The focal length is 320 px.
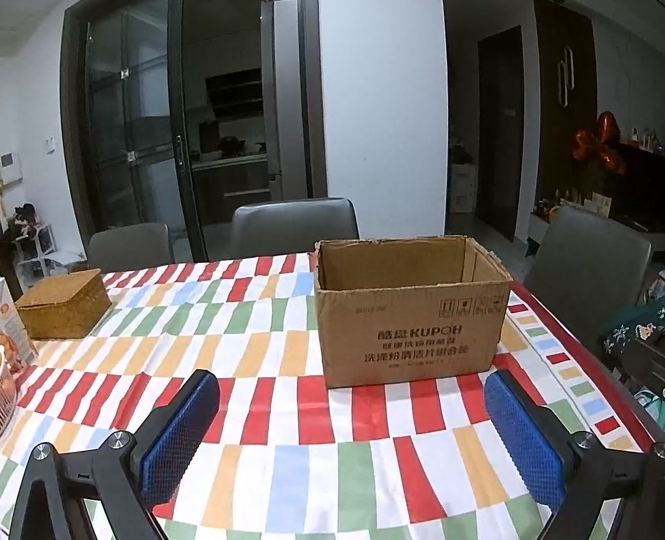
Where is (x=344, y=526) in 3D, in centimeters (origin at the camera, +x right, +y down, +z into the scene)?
(0.7, 23.8, 22.9)

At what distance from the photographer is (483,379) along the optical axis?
0.38 meters

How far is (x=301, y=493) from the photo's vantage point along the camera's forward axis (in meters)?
0.27

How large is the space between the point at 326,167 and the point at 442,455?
4.447ft

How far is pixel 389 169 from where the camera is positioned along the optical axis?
1460 millimetres

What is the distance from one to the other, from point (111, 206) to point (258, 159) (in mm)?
1840

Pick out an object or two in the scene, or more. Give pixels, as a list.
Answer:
- carton (4, 318)

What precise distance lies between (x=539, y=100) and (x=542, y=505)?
8.891 ft

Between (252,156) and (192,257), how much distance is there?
1802 millimetres

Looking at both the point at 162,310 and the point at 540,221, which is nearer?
the point at 162,310

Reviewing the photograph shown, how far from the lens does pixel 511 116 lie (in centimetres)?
243.0

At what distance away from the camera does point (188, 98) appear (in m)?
3.04

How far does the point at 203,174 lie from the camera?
3.30 meters

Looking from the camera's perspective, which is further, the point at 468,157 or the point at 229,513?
the point at 468,157

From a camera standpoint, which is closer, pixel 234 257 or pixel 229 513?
pixel 229 513

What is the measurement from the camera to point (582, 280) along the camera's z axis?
689 mm

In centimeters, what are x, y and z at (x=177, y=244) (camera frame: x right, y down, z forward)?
(-91.7, -15.3, 174.7)

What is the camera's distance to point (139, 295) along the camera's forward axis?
26.60 inches
